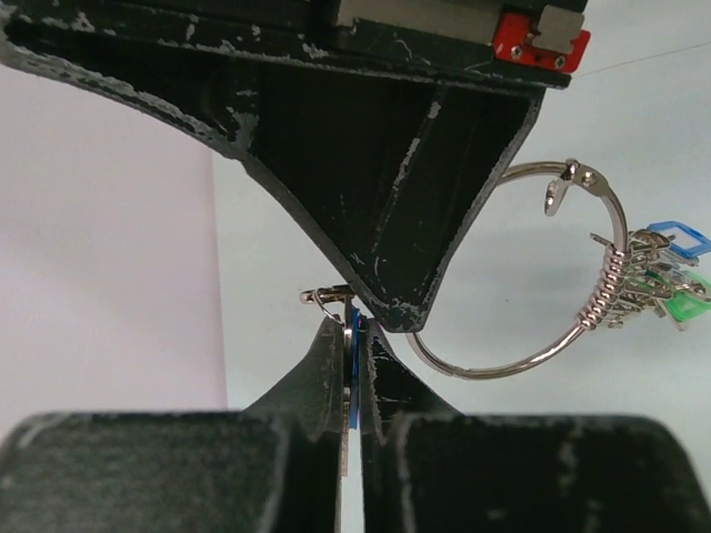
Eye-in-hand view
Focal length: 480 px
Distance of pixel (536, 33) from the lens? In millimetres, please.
83 millimetres

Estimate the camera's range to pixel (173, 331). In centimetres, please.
67.4 centimetres

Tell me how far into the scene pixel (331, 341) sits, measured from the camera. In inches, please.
4.6 inches

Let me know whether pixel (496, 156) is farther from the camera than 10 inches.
nope

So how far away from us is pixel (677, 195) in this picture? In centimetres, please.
29.5 centimetres

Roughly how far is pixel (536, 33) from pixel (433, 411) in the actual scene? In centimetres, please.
6.7 centimetres

